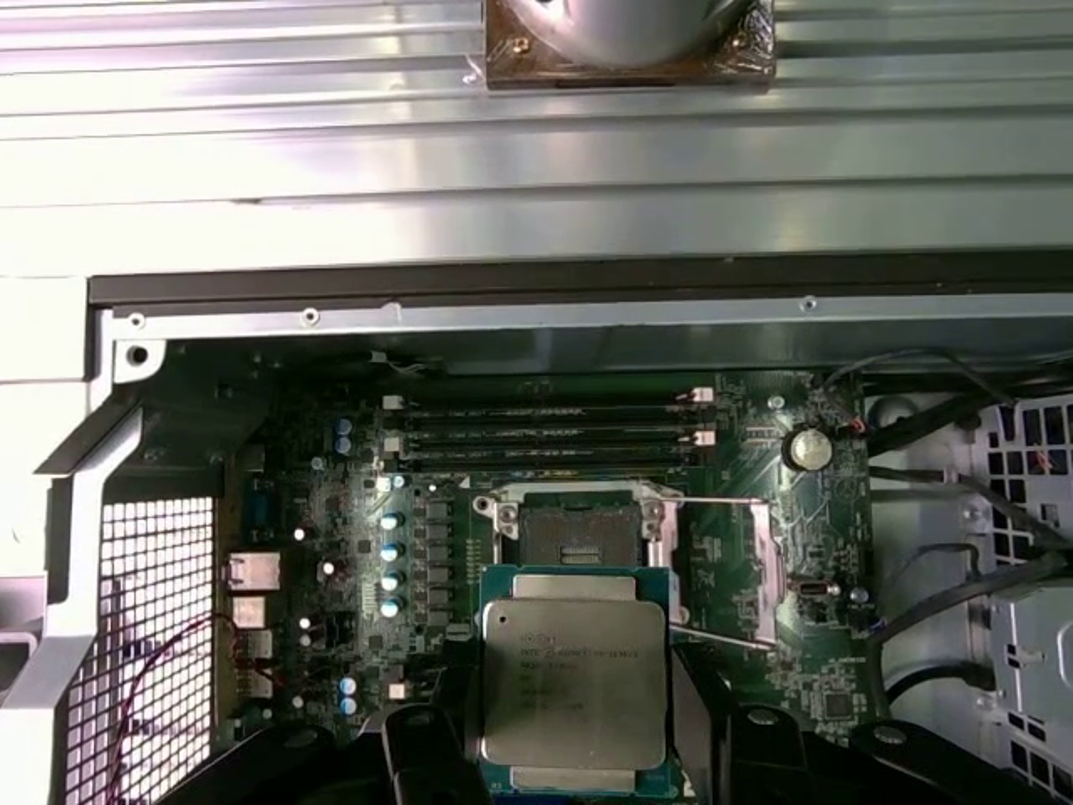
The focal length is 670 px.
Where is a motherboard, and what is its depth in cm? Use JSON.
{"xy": [404, 485], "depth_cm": 32.8}
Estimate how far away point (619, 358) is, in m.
0.299
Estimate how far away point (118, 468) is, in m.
0.202
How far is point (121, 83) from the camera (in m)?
0.374
